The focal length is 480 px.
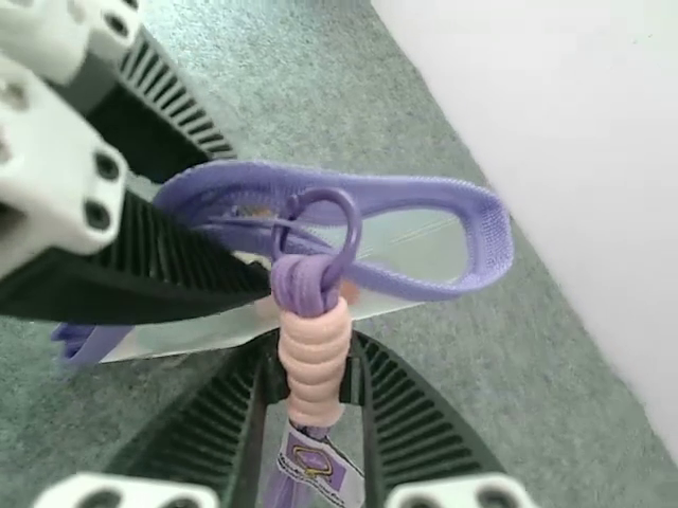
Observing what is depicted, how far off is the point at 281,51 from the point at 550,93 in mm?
262

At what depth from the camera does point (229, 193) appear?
4.91 inches

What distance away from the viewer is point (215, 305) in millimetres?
122

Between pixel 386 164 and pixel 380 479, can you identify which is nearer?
pixel 380 479

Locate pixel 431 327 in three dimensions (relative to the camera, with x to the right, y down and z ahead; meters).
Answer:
(0.071, 0.063, 0.409)

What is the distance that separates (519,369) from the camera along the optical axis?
436 millimetres

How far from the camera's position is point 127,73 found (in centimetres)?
10.4

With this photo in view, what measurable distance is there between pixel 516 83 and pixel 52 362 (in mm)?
460

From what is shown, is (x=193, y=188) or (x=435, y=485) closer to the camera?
(x=435, y=485)

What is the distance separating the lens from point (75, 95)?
0.320ft

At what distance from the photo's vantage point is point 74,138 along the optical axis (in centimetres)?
8.4

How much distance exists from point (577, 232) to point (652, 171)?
0.289 ft

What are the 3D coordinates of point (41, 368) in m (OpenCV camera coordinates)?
(-0.171, 0.064, 0.267)

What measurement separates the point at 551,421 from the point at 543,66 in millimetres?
331

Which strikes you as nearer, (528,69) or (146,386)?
(146,386)

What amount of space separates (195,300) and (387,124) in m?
0.412

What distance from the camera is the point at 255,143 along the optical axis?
0.402m

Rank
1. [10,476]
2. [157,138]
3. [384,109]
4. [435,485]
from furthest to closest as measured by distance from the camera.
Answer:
[384,109] → [10,476] → [157,138] → [435,485]

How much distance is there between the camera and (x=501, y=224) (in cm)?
16.2

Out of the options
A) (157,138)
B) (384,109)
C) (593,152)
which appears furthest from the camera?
(384,109)

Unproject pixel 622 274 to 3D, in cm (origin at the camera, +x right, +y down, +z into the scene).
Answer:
(26.7, 2.0, 46.8)

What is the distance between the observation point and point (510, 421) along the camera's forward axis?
0.406m

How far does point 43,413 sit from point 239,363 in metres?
0.214
